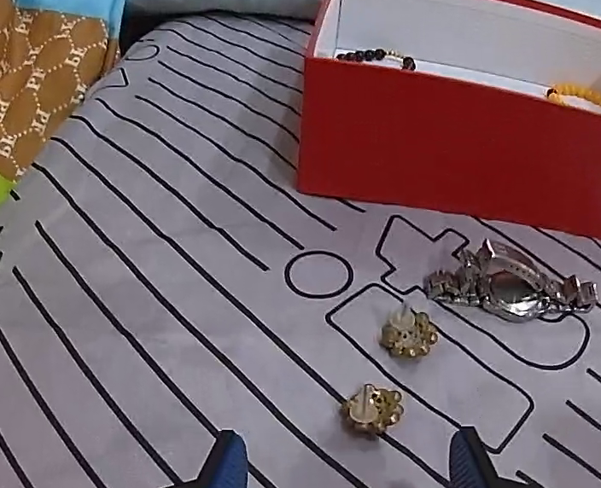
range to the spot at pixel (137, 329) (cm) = 17
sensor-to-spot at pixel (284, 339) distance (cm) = 17
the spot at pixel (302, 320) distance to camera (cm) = 18
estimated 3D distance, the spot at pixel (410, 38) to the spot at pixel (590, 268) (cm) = 22
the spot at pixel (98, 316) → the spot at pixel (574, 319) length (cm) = 18
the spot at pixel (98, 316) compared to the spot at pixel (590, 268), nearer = spot at pixel (98, 316)
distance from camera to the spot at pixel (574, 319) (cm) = 19
